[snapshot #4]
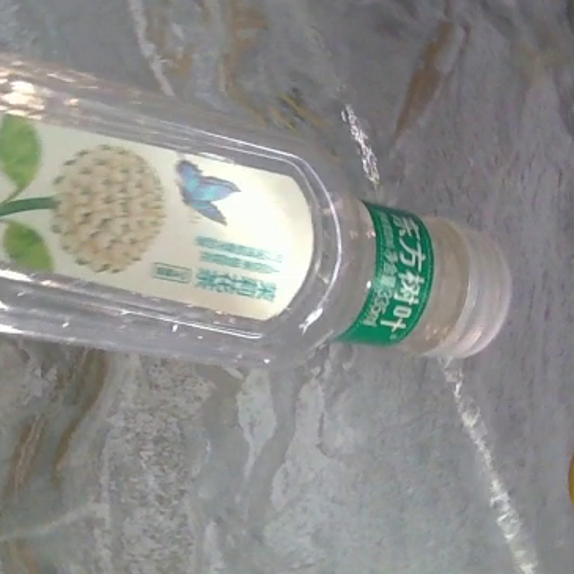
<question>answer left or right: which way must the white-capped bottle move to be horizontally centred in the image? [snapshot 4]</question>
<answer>right</answer>
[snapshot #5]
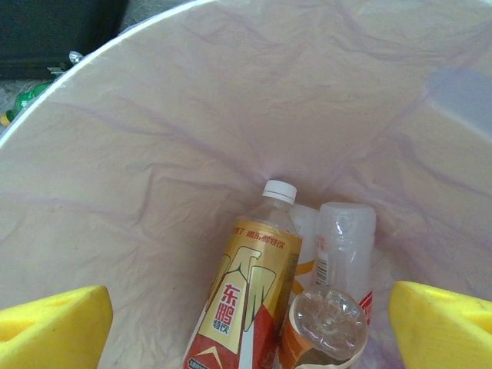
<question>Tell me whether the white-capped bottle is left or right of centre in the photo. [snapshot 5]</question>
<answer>right</answer>
